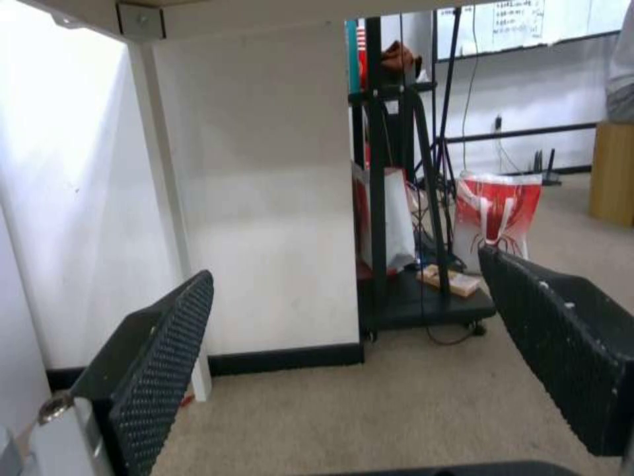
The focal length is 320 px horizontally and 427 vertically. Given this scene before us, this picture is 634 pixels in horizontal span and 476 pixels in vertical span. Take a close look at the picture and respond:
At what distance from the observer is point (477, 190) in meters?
1.265

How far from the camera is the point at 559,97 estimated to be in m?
2.646

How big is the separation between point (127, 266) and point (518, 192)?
1328 mm

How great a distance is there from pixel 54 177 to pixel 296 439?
78.5cm

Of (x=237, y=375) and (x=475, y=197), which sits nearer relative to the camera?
(x=237, y=375)

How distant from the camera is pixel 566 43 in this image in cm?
235.9

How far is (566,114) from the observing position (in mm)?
2675

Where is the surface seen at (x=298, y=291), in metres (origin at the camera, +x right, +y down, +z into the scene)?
(-0.053, 0.099, 0.875)

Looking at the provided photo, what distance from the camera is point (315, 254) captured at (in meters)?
0.851

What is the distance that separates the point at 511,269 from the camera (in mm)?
97

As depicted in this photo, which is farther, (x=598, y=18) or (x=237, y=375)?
(x=598, y=18)

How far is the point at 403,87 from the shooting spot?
2.872 feet

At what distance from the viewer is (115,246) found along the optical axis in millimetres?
862

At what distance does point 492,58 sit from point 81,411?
3.137 meters

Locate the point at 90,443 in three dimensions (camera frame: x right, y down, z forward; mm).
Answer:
(-45, 30, 63)

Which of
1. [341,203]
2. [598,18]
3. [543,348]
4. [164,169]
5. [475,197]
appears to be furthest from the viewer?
[598,18]

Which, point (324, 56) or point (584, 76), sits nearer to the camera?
point (324, 56)

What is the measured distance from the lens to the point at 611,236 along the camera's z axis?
1541mm

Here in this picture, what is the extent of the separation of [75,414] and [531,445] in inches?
31.25

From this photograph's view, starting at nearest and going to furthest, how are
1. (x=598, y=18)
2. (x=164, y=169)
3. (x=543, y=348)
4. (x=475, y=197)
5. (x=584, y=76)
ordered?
(x=543, y=348), (x=164, y=169), (x=475, y=197), (x=598, y=18), (x=584, y=76)

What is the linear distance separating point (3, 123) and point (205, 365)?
26.59 inches

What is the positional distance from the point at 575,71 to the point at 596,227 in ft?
4.926

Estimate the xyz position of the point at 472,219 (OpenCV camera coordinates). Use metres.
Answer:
(0.612, -0.072, 1.274)
